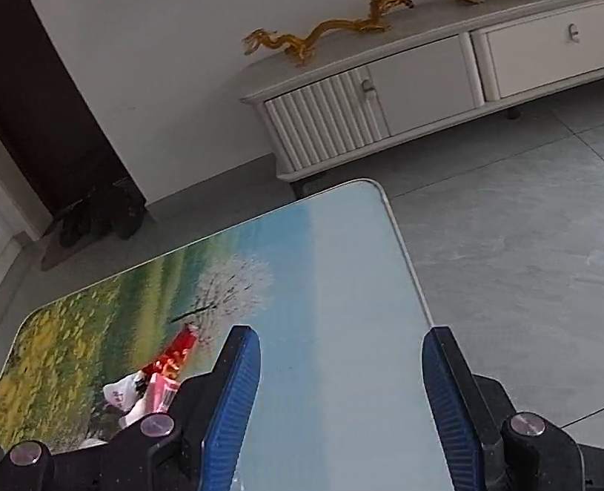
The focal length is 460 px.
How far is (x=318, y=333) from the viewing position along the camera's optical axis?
15.04 inches

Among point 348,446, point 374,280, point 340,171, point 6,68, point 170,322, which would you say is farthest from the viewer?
point 6,68

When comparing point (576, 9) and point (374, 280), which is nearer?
point (374, 280)

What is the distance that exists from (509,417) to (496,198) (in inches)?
43.67

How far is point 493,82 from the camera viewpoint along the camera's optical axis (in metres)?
1.13

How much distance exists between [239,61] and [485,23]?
2.460 ft

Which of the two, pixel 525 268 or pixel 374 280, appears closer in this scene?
pixel 374 280

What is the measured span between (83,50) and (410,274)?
4.657 feet

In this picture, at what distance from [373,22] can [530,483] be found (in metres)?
1.30

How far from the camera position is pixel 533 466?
0.06 meters

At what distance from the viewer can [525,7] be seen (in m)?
0.99

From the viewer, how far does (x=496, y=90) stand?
3.776 feet

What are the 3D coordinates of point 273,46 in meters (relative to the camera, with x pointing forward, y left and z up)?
(1.206, 0.089, 0.560)

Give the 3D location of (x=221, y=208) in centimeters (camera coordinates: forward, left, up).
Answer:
(159.8, 28.6, 12.8)

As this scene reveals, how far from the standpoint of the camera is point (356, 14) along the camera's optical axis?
1.25 metres

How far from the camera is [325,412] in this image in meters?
0.32

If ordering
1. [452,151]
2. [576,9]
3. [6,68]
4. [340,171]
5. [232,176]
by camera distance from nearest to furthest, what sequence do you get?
[576,9] < [452,151] < [340,171] < [232,176] < [6,68]

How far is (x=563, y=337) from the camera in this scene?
2.408 ft

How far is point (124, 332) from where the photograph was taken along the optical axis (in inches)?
19.49

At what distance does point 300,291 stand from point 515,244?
0.70m

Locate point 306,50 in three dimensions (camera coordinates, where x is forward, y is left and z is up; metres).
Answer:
(1.189, -0.006, 0.541)

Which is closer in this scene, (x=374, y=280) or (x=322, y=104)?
(x=374, y=280)

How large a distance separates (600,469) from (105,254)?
1.87m
